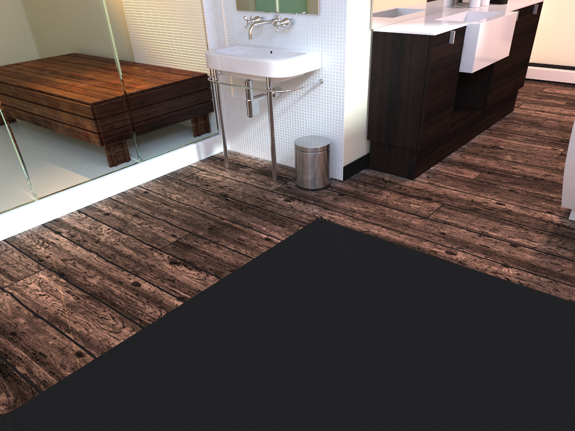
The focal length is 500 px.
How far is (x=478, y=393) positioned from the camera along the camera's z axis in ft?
2.06

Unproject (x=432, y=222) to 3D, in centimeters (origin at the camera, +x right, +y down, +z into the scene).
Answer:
(76, -7, 260)

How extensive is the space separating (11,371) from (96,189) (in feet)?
4.53

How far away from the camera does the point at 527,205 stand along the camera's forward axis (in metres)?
2.73

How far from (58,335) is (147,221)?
920 millimetres

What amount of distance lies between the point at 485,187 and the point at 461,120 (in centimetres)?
68

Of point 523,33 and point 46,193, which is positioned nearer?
point 46,193

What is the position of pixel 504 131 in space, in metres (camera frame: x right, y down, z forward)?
(1.66, -0.80, 3.81)

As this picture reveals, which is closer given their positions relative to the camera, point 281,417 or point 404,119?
point 281,417

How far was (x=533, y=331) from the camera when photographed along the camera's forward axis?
716 mm

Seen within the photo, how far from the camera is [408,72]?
2770 millimetres

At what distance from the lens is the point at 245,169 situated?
332 centimetres

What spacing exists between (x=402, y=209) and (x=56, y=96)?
6.36 ft

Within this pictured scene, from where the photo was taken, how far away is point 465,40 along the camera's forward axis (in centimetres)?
290

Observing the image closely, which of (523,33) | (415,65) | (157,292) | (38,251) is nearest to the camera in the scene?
(157,292)

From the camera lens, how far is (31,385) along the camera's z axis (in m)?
1.73

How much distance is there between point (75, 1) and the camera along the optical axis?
99.8 inches

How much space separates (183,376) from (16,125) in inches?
91.2

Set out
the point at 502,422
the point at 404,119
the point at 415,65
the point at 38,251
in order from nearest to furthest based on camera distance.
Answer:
the point at 502,422
the point at 38,251
the point at 415,65
the point at 404,119

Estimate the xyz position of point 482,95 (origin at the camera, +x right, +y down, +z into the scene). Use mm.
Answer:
(1402, -1007, 3586)

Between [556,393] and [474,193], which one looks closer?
[556,393]

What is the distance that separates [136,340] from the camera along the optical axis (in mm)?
730

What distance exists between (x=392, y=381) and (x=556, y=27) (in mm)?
5531
